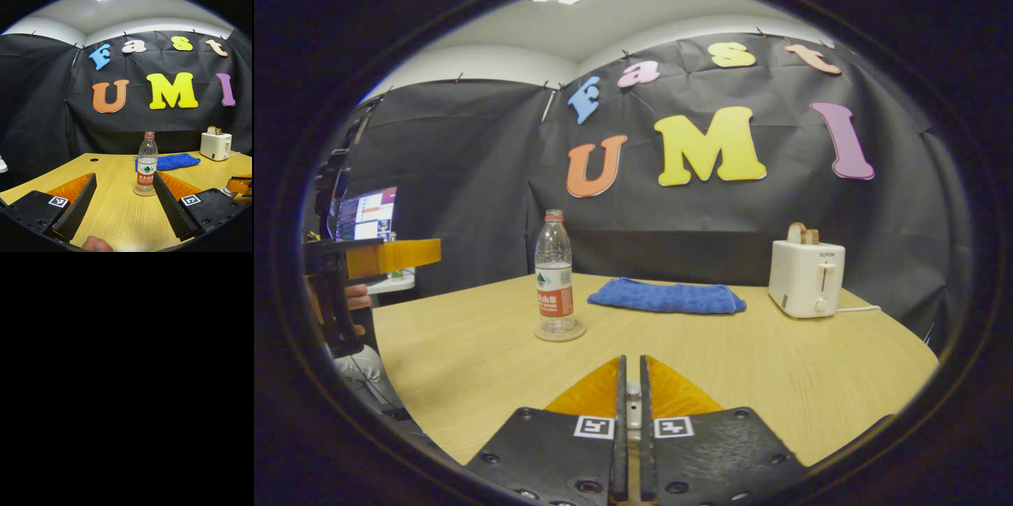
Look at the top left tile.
Estimate the distance from the camera to the spot at pixel [165, 180]. I need it in cm.
11.5 cm
What's the z-distance of the round coaster near [144, 194] from the camera in cm?
26.3 cm
Checking: how far is the spot at pixel [134, 63] from my camera right now in cm?
74.5 cm
